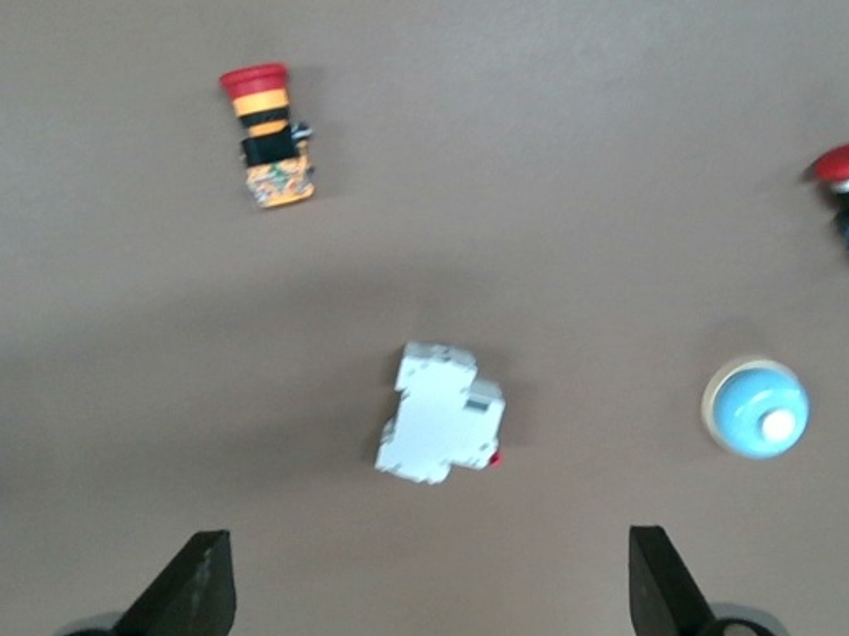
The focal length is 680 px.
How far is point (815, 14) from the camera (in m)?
0.408
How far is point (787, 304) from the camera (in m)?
0.444
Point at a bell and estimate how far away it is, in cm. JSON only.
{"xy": [755, 410], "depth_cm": 42.1}
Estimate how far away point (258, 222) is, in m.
0.414
